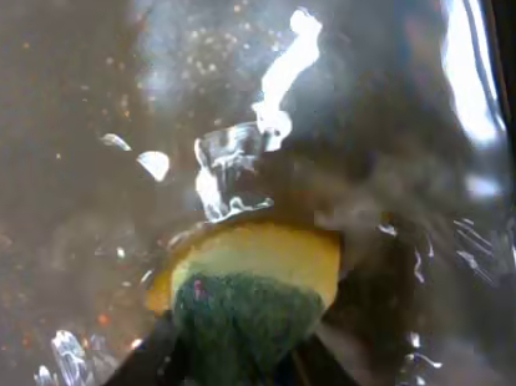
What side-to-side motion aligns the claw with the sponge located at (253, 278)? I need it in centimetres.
Something like 0.5 centimeters right.

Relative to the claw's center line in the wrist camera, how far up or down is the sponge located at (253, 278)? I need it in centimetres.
Moving 2.0 centimeters up aligns it.

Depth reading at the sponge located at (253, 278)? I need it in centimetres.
Roughly 7.9 centimeters.

